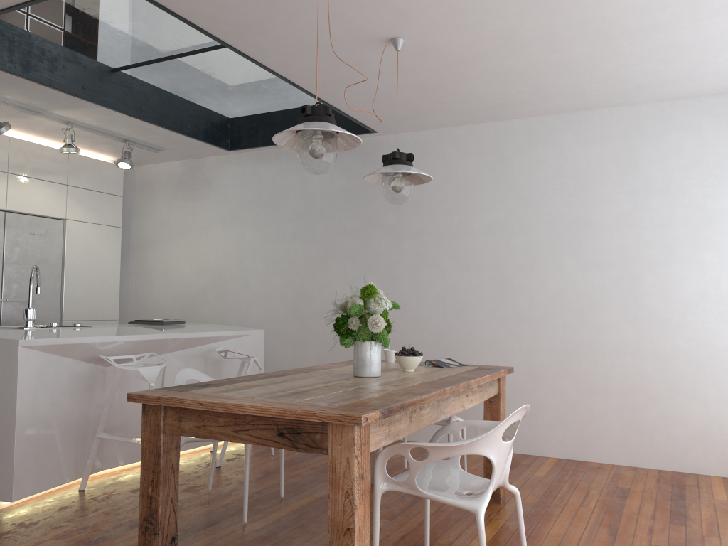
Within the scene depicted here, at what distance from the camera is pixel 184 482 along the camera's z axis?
3776 millimetres

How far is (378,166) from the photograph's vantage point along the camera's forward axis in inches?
208

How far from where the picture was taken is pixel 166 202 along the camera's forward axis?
250 inches

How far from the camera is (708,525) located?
10.3ft

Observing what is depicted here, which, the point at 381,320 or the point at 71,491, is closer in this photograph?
the point at 381,320

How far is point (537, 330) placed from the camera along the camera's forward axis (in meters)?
4.63

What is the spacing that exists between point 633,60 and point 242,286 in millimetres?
3745

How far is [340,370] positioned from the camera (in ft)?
10.6

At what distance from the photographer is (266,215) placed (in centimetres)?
579

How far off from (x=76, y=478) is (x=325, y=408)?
2.33 m

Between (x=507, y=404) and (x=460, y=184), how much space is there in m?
1.73

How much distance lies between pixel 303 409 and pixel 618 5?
2.43 meters

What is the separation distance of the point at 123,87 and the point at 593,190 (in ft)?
11.7

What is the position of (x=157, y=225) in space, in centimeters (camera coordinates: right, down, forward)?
(-209, -49, 639)

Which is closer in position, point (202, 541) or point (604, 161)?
point (202, 541)

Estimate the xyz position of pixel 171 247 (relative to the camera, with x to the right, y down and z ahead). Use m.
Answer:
(-1.92, -0.25, 6.28)

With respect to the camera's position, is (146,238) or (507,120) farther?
(146,238)

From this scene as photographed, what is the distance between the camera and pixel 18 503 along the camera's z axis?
333 cm

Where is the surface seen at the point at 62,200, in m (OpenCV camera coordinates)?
(-2.70, -0.65, 5.66)

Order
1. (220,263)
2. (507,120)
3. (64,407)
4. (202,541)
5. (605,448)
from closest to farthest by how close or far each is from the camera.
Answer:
(202,541), (64,407), (605,448), (507,120), (220,263)

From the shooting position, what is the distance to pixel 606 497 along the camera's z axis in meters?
3.58

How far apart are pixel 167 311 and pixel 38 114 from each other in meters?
2.24

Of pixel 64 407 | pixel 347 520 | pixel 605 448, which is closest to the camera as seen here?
pixel 347 520
